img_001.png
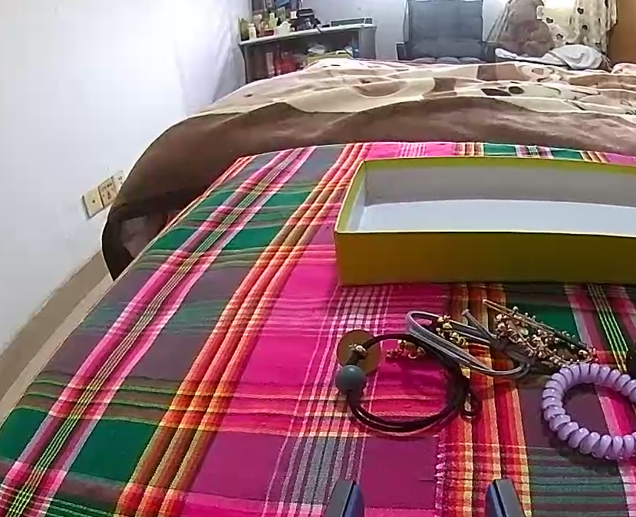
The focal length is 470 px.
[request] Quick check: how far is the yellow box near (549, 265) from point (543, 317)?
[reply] Approximately 0.037 m.
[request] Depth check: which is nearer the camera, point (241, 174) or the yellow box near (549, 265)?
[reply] Pretty sure it's the yellow box near (549, 265).
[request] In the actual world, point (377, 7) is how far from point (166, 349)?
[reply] Straight line: 3.054 m.
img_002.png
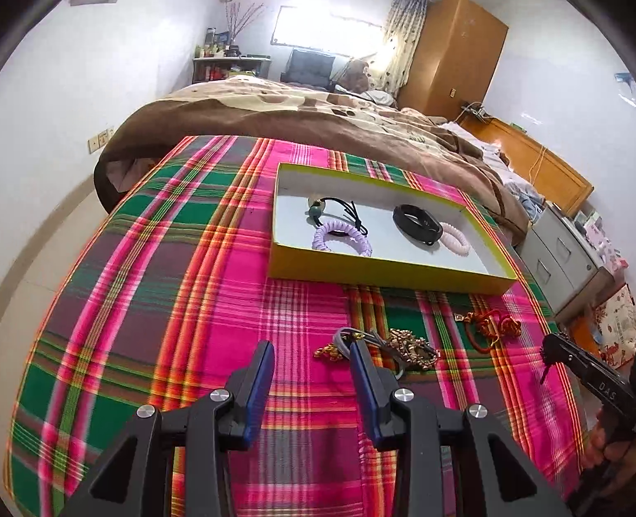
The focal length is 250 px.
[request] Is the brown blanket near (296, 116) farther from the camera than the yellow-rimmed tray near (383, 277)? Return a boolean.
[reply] true
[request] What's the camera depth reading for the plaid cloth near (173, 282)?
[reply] Roughly 0.167 m.
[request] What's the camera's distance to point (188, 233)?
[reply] Approximately 0.206 m.
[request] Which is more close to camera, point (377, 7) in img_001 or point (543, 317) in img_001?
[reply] Point (543, 317) in img_001, it seems.
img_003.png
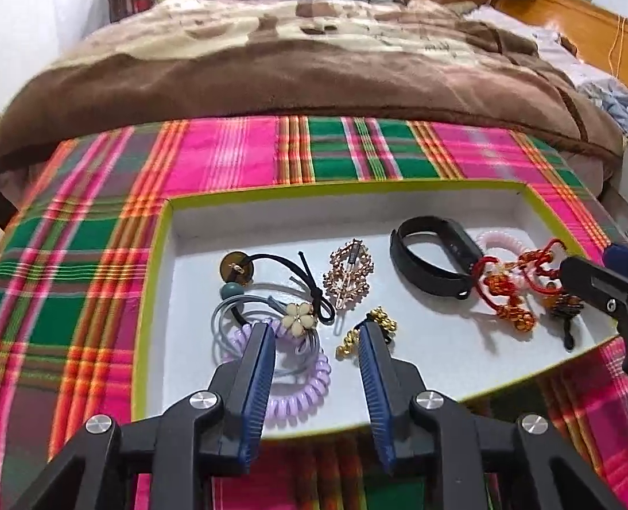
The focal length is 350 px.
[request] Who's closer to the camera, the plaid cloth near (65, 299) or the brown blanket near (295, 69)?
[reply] Should be the plaid cloth.
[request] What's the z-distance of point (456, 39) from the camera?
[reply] Depth: 0.983 m.
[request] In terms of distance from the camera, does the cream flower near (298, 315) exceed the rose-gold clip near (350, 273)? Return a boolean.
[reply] false
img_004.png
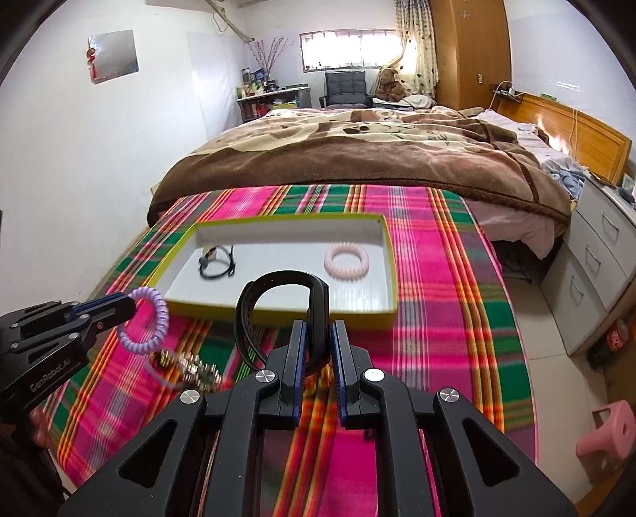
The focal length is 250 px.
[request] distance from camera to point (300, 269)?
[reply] Somewhere near 0.284 m.
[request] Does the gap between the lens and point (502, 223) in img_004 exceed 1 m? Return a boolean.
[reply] false
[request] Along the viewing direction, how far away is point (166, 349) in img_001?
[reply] It's 0.250 m away.
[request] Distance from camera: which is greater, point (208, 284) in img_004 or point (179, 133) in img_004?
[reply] The farther one is point (179, 133) in img_004.
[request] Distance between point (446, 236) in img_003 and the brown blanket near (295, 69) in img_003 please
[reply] roughly 0.562 m
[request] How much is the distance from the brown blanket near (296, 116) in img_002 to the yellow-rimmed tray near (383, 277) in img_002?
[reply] Close to 0.739 m.
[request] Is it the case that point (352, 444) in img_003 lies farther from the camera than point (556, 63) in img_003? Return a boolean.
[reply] false
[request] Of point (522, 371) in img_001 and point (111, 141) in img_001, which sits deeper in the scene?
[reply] My answer is point (111, 141) in img_001.
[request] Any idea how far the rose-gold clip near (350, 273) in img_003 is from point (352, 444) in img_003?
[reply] Straight line: 0.102 m.
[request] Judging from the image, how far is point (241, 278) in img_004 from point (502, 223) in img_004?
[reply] Best guess: 0.791 m.
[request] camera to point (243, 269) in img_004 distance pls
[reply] Close to 0.295 m.
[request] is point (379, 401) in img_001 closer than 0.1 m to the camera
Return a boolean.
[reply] false
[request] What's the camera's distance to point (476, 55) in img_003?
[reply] About 0.895 m.
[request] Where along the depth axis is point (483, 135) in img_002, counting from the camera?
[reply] Its depth is about 1.609 m.
